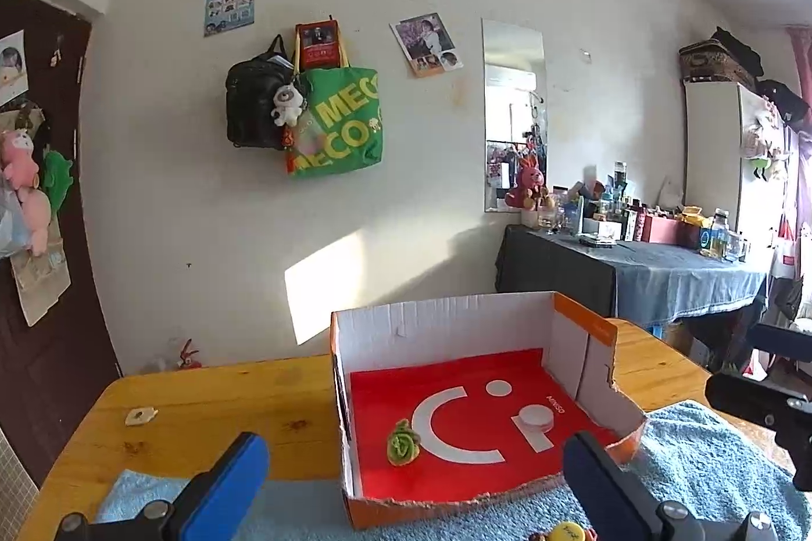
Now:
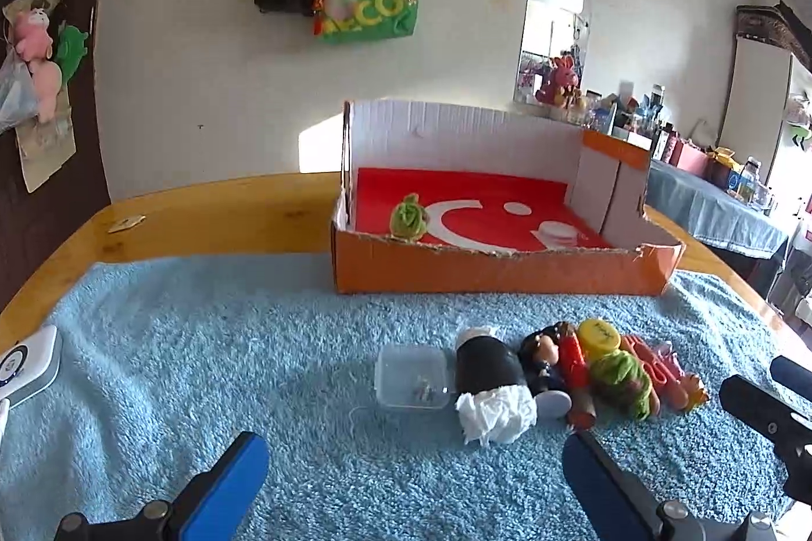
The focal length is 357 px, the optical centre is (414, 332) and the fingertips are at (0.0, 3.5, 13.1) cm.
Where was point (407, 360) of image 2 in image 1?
out of view
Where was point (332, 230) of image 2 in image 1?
[344, 495]
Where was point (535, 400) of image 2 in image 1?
out of view
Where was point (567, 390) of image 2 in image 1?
out of view
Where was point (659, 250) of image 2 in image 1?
[621, 442]
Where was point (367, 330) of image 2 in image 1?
out of view
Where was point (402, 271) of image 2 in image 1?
[403, 517]
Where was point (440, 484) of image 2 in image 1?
out of view
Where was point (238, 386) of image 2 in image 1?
out of view
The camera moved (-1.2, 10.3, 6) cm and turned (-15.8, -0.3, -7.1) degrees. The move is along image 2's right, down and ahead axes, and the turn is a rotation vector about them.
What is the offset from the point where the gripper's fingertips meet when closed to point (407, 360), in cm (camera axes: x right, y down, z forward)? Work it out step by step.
In image 1: out of view, so can't triangulate
Estimated depth ≈ 18.9 cm
Right of the camera = (x - centre x) × depth / focal length = (407 - 414) × 18.9 / 357 = -0.4 cm
Down from the camera = (y - centre y) × depth / focal length = (360 - 332) × 18.9 / 357 = 1.5 cm
From the fingertips = (right, down, depth) - fingertips = (-0.4, 1.5, 18.9) - (0.0, 3.5, 13.1) = (-0.4, -2.0, 5.8) cm
Would closing now pinch that exact spot? no
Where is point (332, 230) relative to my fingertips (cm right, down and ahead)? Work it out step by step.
In image 1: (344, 495)
Lens distortion: too large to triangulate
Estimated depth ≈ 20.0 cm
Right of the camera ≈ -4.8 cm
Down from the camera ≈ -6.0 cm
From the fingertips = (right, down, depth) - fingertips = (-4.8, -6.0, 20.0) - (0.0, 3.5, 13.1) = (-4.8, -9.5, 6.9) cm
Would closing now pinch that exact spot? no
